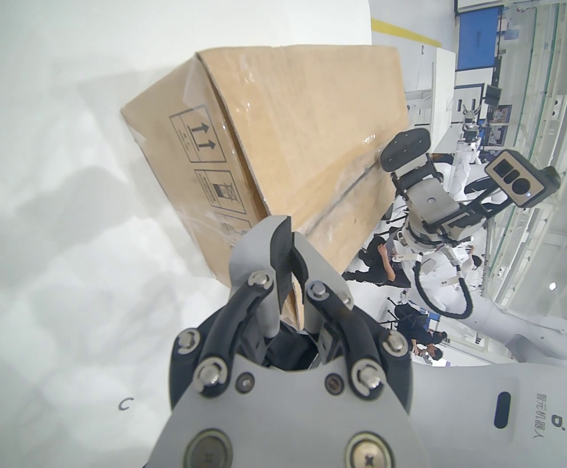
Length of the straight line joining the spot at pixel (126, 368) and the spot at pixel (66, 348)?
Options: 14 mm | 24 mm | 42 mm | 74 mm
74 mm
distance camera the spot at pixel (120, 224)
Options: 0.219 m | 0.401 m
0.219 m
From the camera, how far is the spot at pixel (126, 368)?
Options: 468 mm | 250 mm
250 mm
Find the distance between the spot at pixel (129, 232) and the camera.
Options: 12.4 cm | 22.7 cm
22.7 cm
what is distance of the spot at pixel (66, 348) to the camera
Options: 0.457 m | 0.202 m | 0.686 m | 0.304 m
0.202 m
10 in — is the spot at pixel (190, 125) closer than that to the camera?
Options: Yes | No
Yes
